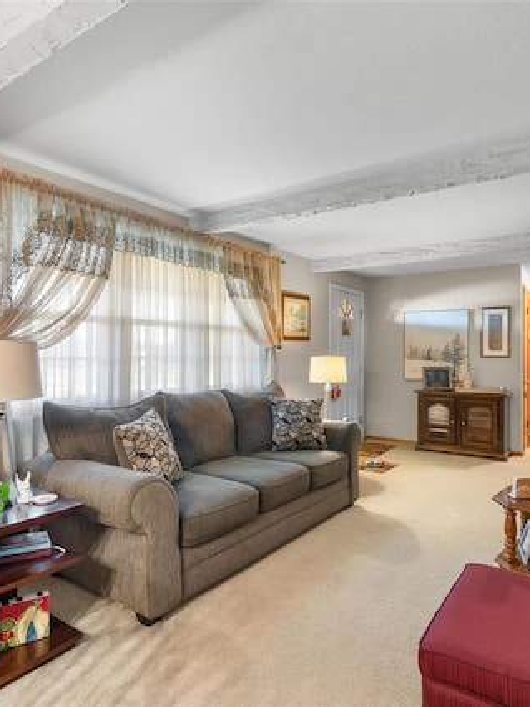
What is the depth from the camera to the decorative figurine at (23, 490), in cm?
221.9
